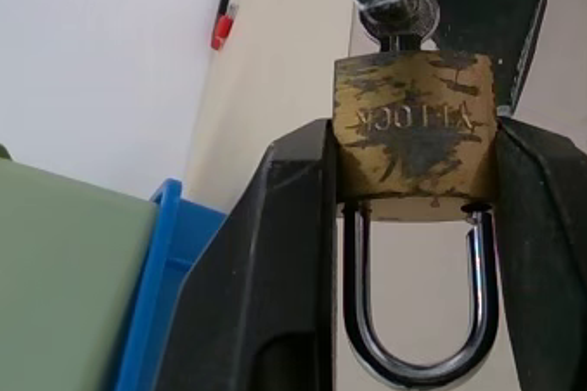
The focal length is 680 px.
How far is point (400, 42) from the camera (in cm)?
10.1
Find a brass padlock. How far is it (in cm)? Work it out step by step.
Location: (416, 127)
Edges: (336, 135), (494, 135)
Size in pixels = 494 − 336 = 158 px
Actual size ≈ 2.1 cm
Depth = focal length × actual size / size in pixels = 680 × 2.1 / 158 = 9.0 cm
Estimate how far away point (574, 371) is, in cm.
6.3
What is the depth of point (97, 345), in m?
0.424
